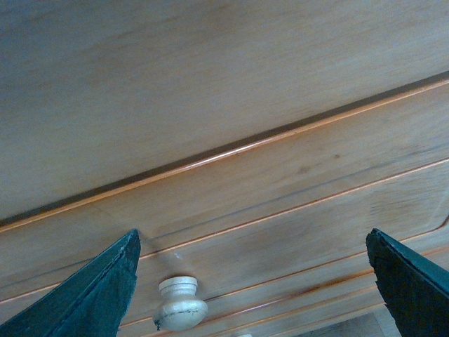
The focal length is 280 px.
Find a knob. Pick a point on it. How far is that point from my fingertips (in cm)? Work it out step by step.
Where the fingertips would meet: pixel (246, 234), depth: about 10.0 cm
Knob: pixel (181, 303), depth: about 12.7 cm
Ahead = object depth - fingertip depth = 12.7 - 10.0 = 2.7 cm
Right of the fingertips: about -2.8 cm
Down from the fingertips: about 3.8 cm
Total distance = sqrt(ahead^2 + right^2 + down^2) = sqrt(2.7^2 + (-2.8)^2 + 3.8^2) = 5.4 cm
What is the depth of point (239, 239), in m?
0.12
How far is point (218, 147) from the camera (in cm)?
8.1
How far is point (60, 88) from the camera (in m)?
0.06
